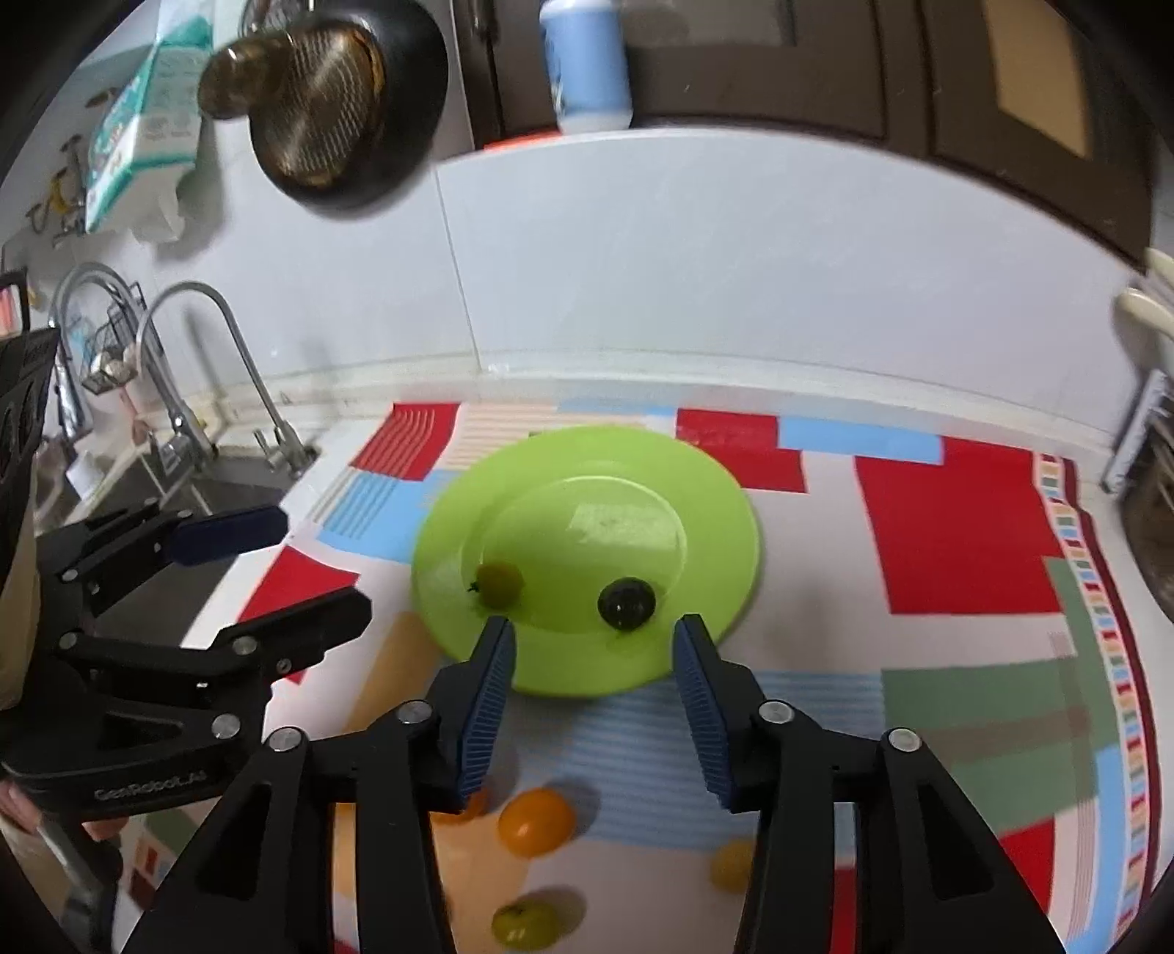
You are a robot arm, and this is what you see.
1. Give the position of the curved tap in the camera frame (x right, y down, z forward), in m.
(-0.346, -0.144, 0.337)
